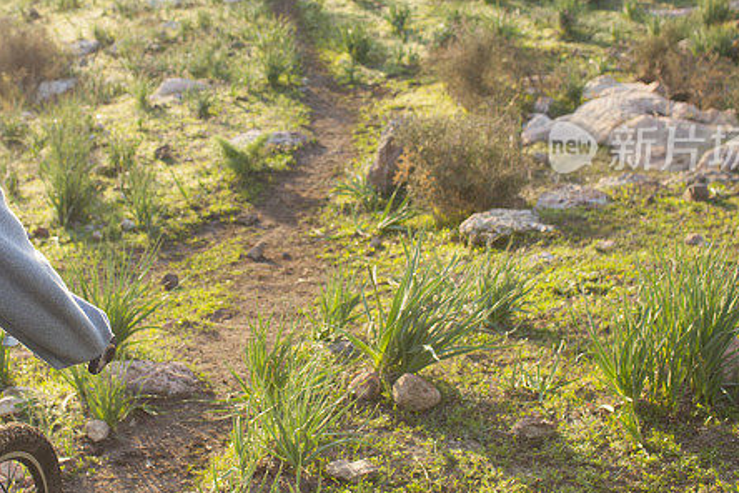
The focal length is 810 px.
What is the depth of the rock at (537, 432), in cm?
315.8
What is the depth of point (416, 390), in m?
3.361
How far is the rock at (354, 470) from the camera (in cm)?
302.0
